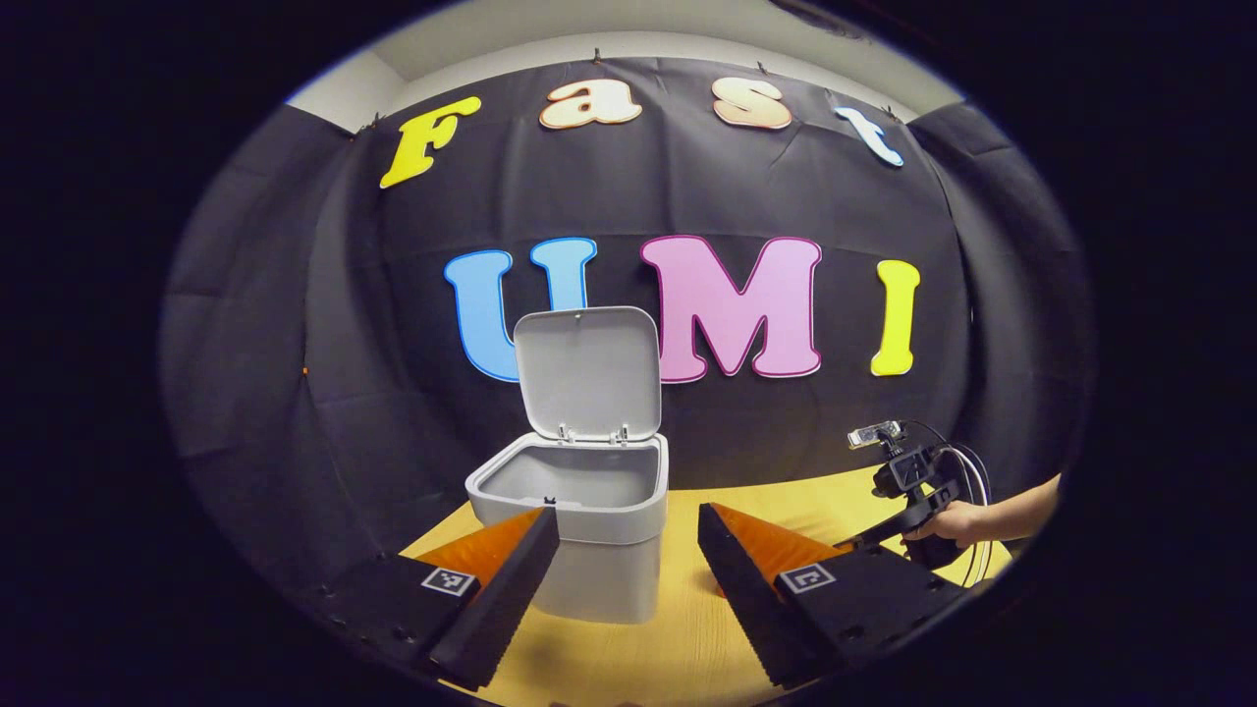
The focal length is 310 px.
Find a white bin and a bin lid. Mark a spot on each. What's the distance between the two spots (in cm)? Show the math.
White bin: at (586, 464), depth ≈ 46.1 cm
Bin lid: at (586, 350), depth ≈ 41.1 cm
Offset in the image plane ≈ 19.9 cm
Depth offset = 46.1 - 41.1 = 5.0 cm
Distance = √(offset in the image plane² + depth offset²) = √(19.9² + 5.0²) = 20.5 cm
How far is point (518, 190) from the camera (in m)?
0.535
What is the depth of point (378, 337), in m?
0.628
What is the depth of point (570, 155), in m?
0.510
